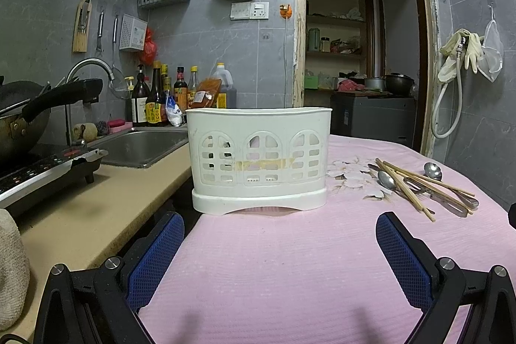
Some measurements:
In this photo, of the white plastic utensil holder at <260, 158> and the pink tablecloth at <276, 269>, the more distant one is the white plastic utensil holder.
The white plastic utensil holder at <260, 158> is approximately 4.6 inches in width.
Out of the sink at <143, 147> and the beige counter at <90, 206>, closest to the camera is the beige counter.
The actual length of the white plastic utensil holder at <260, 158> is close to 6.8 inches.
